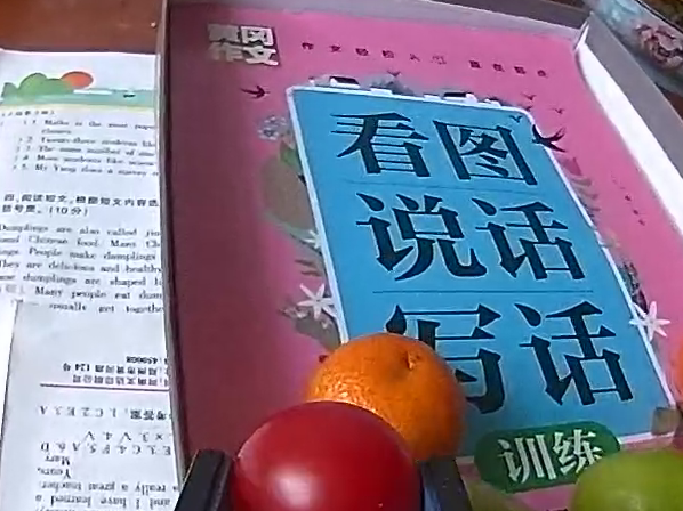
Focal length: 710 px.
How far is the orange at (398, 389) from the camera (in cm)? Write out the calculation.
Real span ~ 3.7 cm
Opposite edges: (331, 352), (463, 425)
Span in pixels = sqrt((463 - 331)**2 + (425 - 352)**2) = 151 px
Distance from the camera = focal length * real span / span in pixels = 710 * 3.7 / 151 = 17.4 cm
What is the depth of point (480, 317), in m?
0.226
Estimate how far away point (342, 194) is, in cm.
24.8
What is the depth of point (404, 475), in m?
0.113
